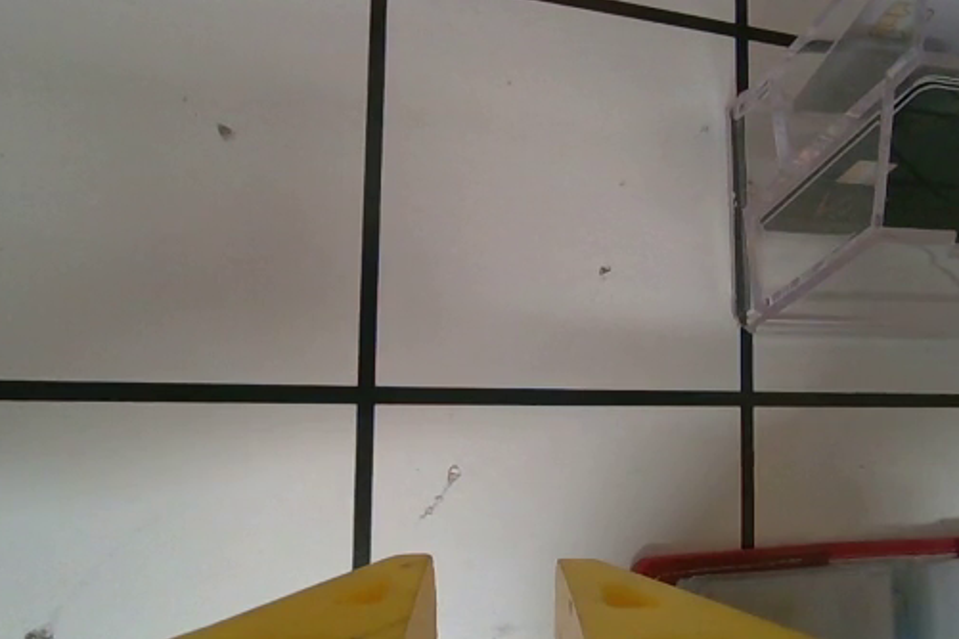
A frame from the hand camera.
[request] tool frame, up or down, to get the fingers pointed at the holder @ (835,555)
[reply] down
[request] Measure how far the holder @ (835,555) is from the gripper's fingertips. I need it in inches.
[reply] 5.7 in
